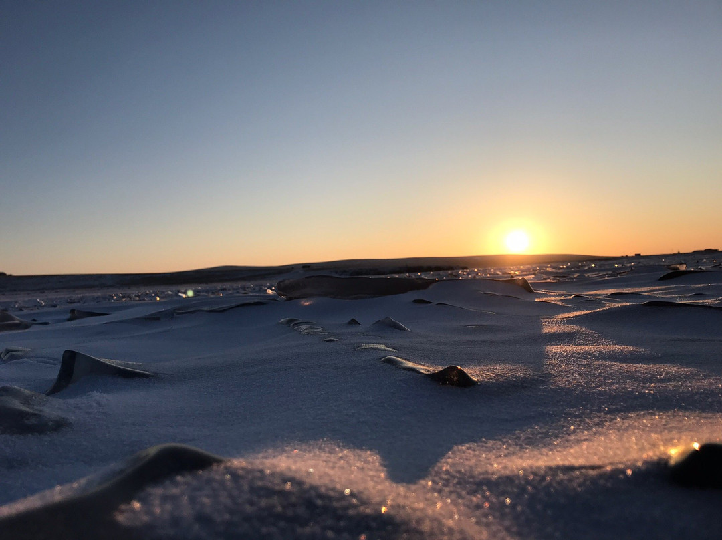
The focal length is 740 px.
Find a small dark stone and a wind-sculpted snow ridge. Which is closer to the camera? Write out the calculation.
Small dark stone: pixel (452, 377), depth ≈ 95.6 cm
Wind-sculpted snow ridge: pixel (91, 367), depth ≈ 113.7 cm
Compare the depths: 95.6 < 113.7
Answer: small dark stone
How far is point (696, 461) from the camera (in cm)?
67.9
